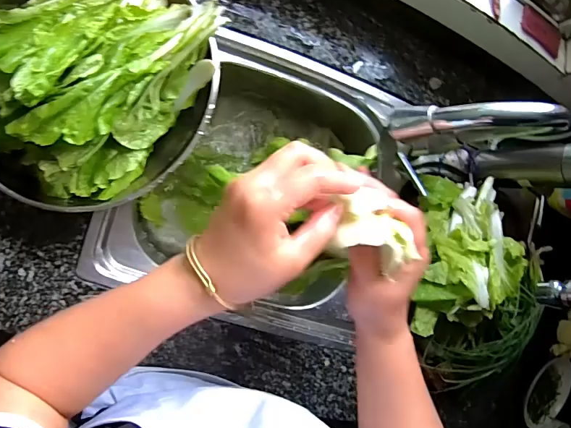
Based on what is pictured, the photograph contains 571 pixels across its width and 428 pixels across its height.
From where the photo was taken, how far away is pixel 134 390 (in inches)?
17.87

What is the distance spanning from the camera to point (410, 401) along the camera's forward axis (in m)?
0.371

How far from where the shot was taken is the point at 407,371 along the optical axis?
0.369 m

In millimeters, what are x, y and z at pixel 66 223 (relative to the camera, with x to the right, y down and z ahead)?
(-269, 13, 506)

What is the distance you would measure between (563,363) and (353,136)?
2.134ft

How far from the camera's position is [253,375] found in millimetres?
586

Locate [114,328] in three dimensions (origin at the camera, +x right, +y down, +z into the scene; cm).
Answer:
(-11.7, 8.1, 28.8)

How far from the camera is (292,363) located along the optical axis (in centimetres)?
60.0

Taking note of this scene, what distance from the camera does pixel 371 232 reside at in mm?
297

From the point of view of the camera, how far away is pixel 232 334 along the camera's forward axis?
22.49 inches

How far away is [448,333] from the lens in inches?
24.15

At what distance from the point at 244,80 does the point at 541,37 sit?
0.468 m

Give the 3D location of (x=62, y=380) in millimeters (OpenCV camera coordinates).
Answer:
(-159, 125, 282)

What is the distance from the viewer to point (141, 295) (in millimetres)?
293
